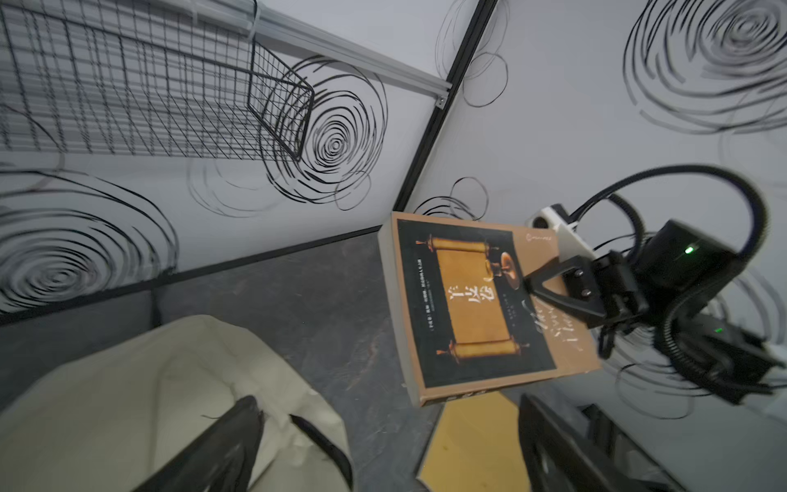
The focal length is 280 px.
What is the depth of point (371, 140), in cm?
69.8
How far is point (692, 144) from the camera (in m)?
0.493
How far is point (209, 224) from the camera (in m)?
0.536
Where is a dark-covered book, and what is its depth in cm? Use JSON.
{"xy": [482, 337], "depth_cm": 23.4}
